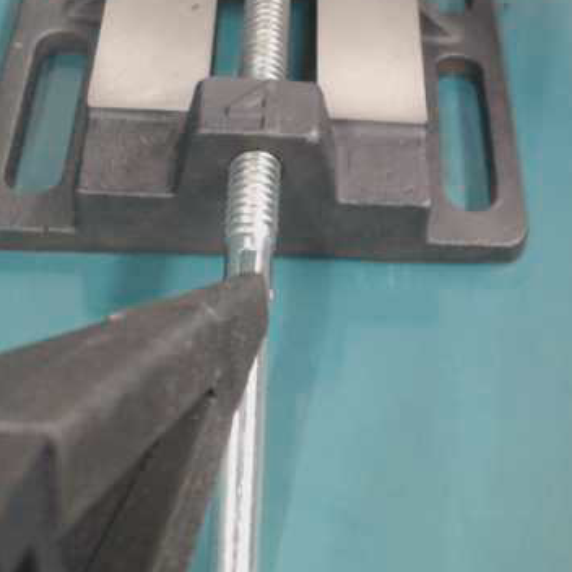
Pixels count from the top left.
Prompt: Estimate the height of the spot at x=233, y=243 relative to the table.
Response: 4.0 cm

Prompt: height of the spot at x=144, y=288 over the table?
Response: 0.0 cm

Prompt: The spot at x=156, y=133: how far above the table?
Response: 2.6 cm

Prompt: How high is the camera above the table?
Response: 23.6 cm

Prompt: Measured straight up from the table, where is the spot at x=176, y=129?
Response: 2.7 cm

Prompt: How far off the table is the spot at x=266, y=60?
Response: 4.4 cm

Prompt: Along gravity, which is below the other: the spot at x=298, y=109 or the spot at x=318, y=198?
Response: The spot at x=318, y=198

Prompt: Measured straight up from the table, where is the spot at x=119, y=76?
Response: 2.7 cm

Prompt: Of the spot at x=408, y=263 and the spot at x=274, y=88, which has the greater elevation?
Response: The spot at x=274, y=88

